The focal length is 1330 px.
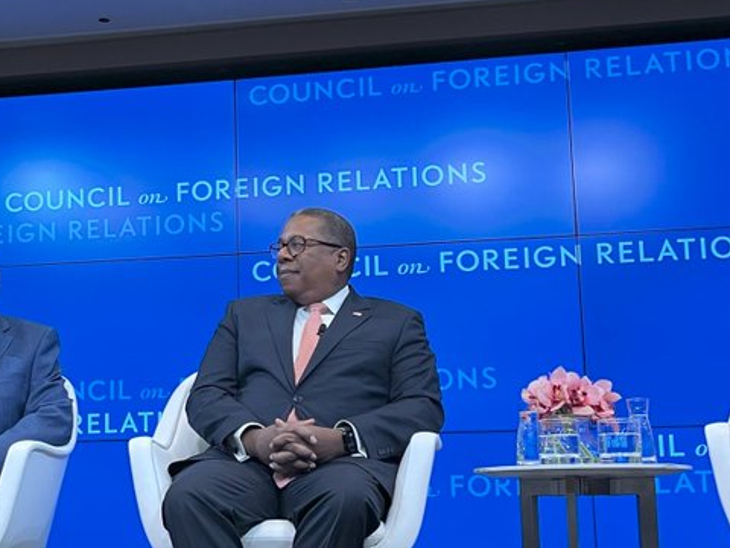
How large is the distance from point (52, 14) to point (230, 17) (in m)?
0.74

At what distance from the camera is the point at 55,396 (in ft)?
11.3

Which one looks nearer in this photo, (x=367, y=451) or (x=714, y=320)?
(x=367, y=451)

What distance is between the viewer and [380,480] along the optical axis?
3019mm

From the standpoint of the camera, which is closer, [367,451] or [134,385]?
[367,451]

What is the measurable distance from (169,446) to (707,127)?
9.58 feet

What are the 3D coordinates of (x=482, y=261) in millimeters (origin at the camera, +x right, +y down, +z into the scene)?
(456, -49, 5384)

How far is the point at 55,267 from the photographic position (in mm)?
5479

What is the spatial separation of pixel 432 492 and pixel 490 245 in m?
1.00

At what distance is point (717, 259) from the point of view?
534 cm

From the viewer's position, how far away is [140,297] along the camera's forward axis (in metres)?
5.43

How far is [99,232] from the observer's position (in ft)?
18.1

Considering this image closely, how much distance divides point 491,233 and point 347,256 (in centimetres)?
192

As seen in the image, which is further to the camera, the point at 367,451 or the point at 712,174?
the point at 712,174

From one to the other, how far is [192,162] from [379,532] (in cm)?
284

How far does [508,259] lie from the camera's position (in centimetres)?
538

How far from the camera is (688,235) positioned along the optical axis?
536cm

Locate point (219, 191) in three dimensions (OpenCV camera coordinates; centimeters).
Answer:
(-60, -34, 550)

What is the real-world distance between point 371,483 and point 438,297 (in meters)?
2.46

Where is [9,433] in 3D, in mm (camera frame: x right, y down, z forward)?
(-892, 400, 3266)

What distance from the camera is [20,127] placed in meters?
5.62
